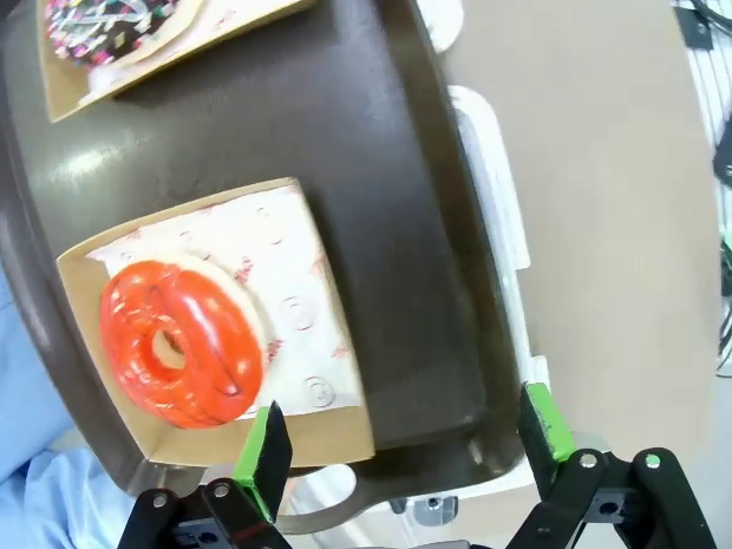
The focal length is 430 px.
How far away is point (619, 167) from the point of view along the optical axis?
363mm

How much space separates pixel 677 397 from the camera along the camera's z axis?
1.410ft

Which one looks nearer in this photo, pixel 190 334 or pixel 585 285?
pixel 190 334

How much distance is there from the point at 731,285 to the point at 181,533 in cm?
71.6

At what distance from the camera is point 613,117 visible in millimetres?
349

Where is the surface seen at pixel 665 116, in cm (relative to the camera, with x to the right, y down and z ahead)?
(30.3, -16.1, 33.8)

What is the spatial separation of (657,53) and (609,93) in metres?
0.079

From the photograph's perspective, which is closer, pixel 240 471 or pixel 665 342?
pixel 240 471

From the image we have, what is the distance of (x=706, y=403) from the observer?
42.7cm

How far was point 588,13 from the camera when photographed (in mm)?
319

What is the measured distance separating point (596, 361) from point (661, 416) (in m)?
0.151

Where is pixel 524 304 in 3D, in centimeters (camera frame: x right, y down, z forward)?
(16.3, 3.0, 41.9)

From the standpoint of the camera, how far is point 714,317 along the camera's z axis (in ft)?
1.285

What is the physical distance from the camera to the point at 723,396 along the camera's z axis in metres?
0.567

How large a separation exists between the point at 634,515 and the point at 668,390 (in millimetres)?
481

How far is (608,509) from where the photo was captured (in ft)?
0.269

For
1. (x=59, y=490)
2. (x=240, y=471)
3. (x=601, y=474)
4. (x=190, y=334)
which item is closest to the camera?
(x=601, y=474)

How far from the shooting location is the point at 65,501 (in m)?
0.304

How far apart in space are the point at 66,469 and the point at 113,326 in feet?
0.944

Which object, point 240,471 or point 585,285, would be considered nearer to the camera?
point 240,471

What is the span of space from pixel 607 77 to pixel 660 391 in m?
0.372

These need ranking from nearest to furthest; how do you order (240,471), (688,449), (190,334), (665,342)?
(240,471) < (190,334) < (665,342) < (688,449)

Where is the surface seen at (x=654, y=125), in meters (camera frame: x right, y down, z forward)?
(0.290, -0.150, 0.343)
